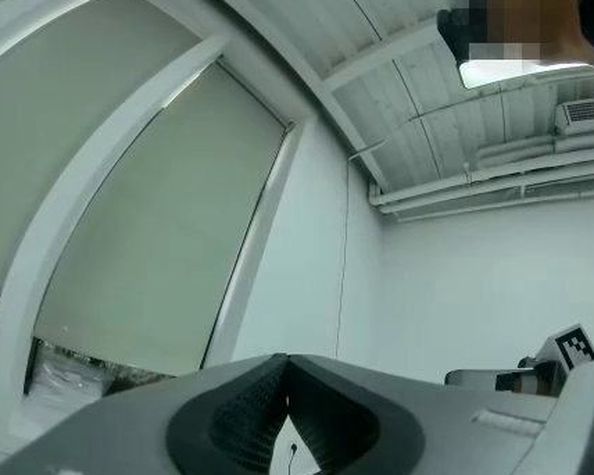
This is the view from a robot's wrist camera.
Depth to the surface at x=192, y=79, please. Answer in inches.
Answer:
Its depth is about 36.9 inches.
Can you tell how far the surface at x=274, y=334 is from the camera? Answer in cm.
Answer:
Looks like 89.5 centimetres.
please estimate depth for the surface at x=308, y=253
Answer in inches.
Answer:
It's 45.9 inches away.
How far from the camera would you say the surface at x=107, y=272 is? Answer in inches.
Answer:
Close to 22.7 inches.
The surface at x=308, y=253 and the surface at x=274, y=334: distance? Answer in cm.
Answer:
I get 47.6 centimetres.
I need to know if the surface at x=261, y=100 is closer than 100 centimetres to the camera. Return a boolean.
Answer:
False
